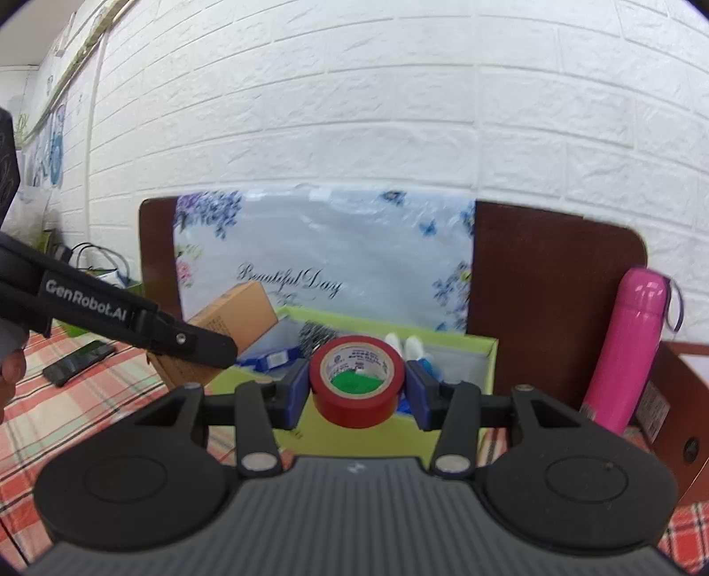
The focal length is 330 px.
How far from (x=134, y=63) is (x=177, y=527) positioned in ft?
3.10

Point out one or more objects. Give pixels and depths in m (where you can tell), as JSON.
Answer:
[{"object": "red tape roll", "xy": [357, 380]}, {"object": "pink bottle", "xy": [629, 349], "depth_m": 0.237}]

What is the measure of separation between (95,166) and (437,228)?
3.119 ft

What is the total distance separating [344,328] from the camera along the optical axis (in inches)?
16.46

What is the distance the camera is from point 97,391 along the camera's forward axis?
34.6 centimetres

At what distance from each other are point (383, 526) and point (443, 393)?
0.07 metres

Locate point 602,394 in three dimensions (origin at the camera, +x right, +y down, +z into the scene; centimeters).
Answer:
(25.3, 11.0, 25.5)

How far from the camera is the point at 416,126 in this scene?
357 millimetres

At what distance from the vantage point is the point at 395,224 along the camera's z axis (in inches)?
14.66

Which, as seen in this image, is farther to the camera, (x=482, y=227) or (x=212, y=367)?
(x=482, y=227)

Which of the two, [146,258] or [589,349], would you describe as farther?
[146,258]

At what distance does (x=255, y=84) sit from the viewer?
429 mm

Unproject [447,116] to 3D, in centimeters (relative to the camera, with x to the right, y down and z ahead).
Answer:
(10.8, -19.9, 34.0)

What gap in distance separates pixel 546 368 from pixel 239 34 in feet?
2.24

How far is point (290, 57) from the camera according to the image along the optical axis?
0.40 metres

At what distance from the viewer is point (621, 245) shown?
272 mm

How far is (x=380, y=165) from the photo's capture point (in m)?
0.39

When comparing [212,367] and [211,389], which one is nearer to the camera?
[212,367]
